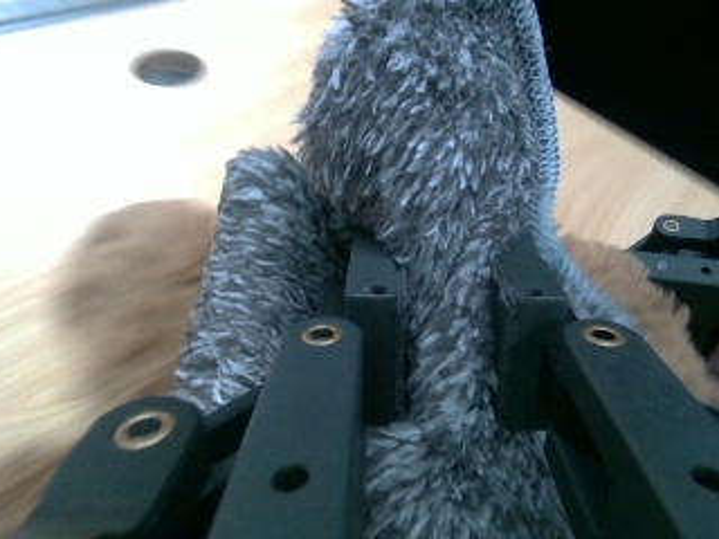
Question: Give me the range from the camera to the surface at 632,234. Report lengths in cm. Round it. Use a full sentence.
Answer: In camera coordinates, the surface at 632,234 has a depth of 31 cm.

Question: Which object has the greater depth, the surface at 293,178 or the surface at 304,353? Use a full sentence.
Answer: In terms of distance to the camera, between the surface at 293,178 and the surface at 304,353 the larger belongs to the surface at 293,178.

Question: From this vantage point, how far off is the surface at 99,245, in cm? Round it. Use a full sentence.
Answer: The surface at 99,245 sits 26 cm from the camera.

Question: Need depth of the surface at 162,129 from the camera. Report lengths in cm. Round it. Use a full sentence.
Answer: The camera depth at the surface at 162,129 is 32 cm.

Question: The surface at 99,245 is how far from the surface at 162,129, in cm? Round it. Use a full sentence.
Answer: The Euclidean distance from the surface at 162,129 to the surface at 99,245 measures 10 cm.

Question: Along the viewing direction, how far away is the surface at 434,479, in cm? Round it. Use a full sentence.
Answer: The depth of the surface at 434,479 is 8 cm.

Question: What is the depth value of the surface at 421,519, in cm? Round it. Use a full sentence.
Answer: The camera's distance to the surface at 421,519 comes out to 8 cm.

